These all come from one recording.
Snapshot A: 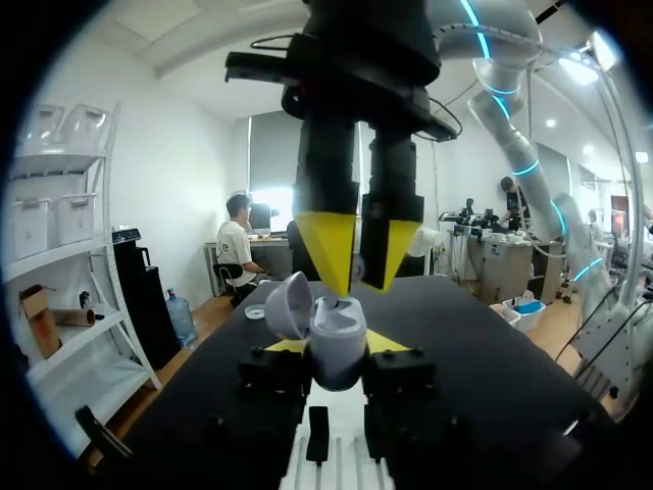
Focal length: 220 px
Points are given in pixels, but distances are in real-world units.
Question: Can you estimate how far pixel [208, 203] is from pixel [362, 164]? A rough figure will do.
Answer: Roughly 2.0m in a straight line.

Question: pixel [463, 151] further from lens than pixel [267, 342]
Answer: Yes.

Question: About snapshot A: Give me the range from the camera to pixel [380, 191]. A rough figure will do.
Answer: About 0.1m.

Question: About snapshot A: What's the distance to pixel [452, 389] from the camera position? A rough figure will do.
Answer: It's roughly 0.2m from the lens.

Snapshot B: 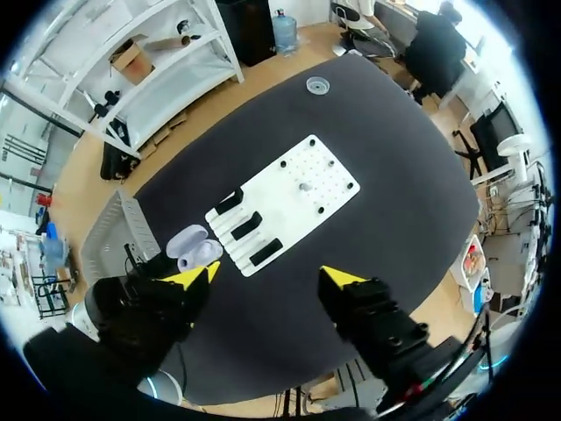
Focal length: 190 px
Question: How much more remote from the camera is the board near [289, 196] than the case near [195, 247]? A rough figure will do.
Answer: Around 0.2m, I think.

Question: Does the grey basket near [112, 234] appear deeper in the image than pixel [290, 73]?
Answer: No.

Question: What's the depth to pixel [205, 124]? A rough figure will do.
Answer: That's 1.3m.

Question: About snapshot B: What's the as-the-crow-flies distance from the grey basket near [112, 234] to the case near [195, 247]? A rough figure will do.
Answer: Best guess: 0.5m.

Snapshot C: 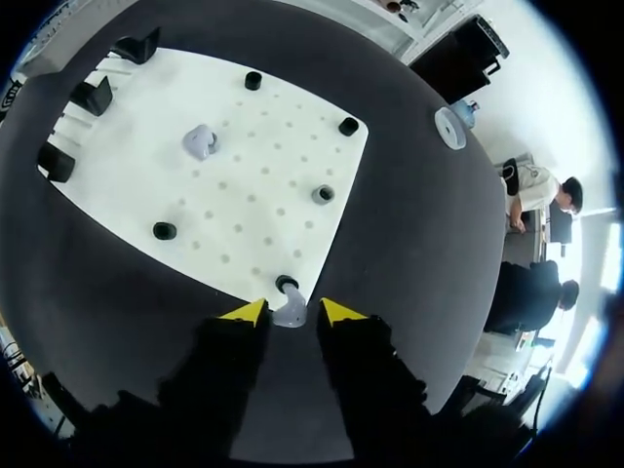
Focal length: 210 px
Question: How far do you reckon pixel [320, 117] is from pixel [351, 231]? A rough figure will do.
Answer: approx 0.1m

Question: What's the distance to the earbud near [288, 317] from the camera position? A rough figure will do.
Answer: About 0.1m from the camera.

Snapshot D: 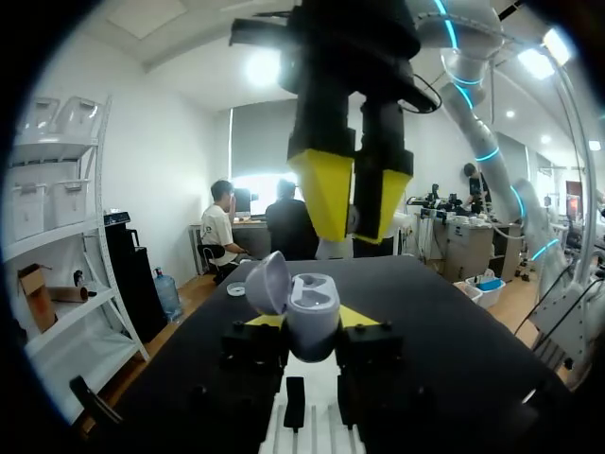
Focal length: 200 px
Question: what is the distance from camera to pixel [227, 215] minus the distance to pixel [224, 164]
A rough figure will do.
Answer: Around -1.1m, I think.

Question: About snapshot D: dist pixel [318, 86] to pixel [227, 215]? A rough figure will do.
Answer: About 1.8m.

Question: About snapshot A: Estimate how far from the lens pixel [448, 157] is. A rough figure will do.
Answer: The camera is 2.6m from pixel [448, 157].

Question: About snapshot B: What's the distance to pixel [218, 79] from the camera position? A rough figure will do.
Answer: Pixel [218, 79] sits about 1.2m away.

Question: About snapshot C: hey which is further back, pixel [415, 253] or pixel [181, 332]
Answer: Pixel [415, 253] lies farther out.

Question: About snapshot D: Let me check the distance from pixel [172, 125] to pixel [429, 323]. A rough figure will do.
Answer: That's roughly 2.7m.

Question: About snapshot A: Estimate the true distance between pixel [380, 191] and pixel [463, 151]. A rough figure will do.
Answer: I get 3.4m.

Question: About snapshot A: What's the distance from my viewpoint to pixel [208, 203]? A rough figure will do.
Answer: About 2.3m.

